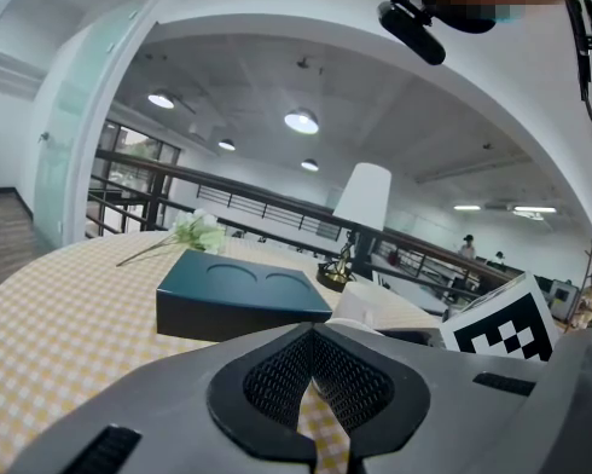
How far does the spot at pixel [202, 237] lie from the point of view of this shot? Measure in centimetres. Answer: 46.5 cm
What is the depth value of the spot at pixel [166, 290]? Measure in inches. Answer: 7.3 in
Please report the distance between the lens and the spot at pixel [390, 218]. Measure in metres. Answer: 5.230 m
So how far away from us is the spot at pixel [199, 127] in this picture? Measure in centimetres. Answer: 375.5 cm
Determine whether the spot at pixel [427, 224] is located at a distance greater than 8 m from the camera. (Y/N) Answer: N
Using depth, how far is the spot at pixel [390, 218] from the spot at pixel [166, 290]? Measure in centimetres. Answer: 594.9 cm
